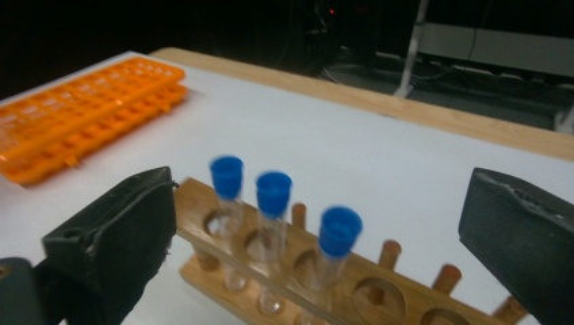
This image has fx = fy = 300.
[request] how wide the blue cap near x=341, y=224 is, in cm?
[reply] 1.4cm
